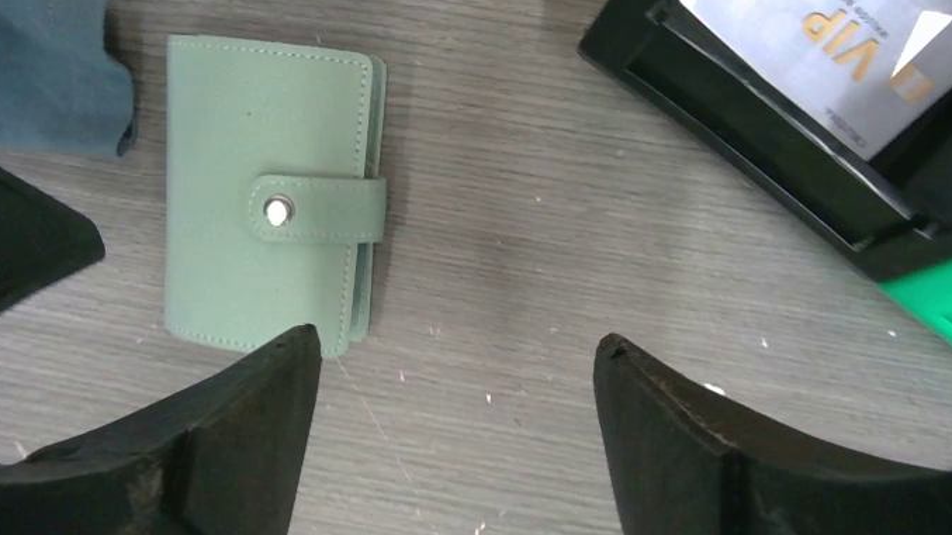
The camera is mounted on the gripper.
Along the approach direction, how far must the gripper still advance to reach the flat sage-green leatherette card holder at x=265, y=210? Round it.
approximately 6 centimeters
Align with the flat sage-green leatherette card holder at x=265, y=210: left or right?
left
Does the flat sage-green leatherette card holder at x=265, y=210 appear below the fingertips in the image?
no
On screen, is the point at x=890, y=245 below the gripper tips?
no
